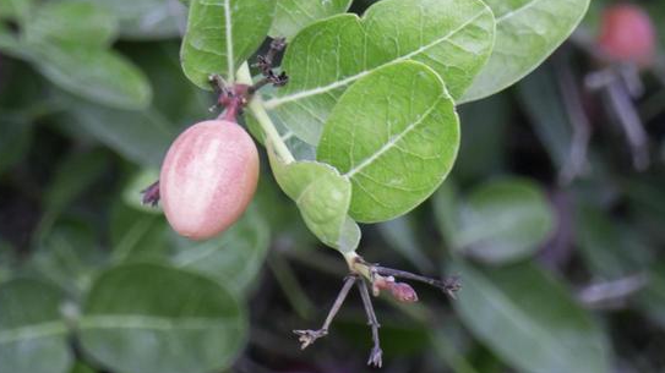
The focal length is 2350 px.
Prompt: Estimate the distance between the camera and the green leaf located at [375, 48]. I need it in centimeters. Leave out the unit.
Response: 34.6

